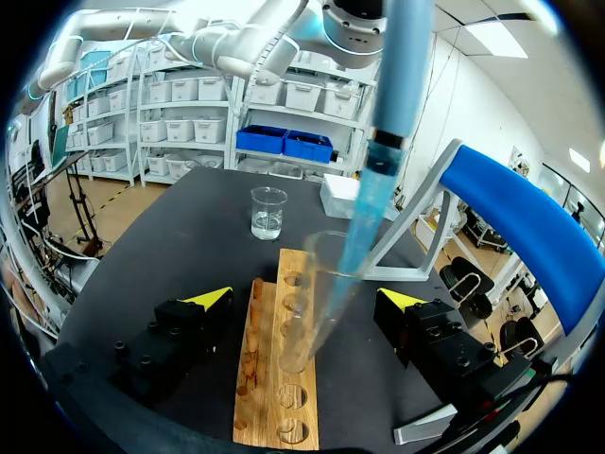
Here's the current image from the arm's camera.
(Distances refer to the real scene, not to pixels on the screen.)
The direct distance between the spot at (160, 188) and the spot at (342, 116) works out to 2.05 metres.
In this photo, of the spot at (349, 385) and the spot at (140, 194), the one closer to the camera is the spot at (349, 385).
The depth of the spot at (345, 82) is 1.59 metres.
